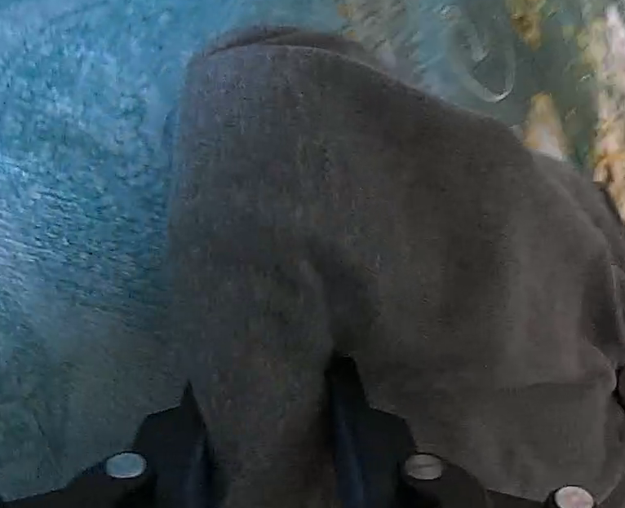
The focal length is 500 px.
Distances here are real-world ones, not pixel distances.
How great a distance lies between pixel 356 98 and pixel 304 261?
0.048 meters

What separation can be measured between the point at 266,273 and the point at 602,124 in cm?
44.9

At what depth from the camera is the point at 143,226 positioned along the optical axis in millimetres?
150

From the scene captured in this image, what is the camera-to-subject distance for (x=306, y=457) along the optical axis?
0.353ft

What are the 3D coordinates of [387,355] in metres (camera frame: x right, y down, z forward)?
(0.020, 0.027, 0.132)

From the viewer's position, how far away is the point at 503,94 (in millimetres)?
292

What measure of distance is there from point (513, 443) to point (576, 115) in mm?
324

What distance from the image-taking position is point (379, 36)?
221 millimetres

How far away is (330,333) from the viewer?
12.3cm

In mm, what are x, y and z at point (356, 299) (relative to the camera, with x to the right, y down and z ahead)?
(11, 12, 127)

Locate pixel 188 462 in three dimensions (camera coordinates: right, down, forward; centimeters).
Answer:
(-2.1, 3.7, 8.2)

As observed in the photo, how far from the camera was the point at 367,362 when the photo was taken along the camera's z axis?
5.09 inches

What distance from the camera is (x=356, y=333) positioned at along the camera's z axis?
5.01 inches

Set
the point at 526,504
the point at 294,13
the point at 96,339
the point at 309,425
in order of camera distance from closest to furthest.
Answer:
the point at 526,504
the point at 309,425
the point at 96,339
the point at 294,13

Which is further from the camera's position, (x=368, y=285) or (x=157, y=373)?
(x=157, y=373)

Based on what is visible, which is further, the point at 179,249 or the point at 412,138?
the point at 412,138

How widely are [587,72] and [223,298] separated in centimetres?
45.4

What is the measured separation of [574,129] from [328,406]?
0.361 meters

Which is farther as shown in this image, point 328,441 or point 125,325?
point 125,325

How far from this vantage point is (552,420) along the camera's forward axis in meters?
0.170

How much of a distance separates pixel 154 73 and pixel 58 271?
0.072 metres

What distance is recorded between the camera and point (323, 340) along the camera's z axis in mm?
119

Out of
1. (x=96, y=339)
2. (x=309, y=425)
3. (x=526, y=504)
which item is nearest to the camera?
(x=526, y=504)
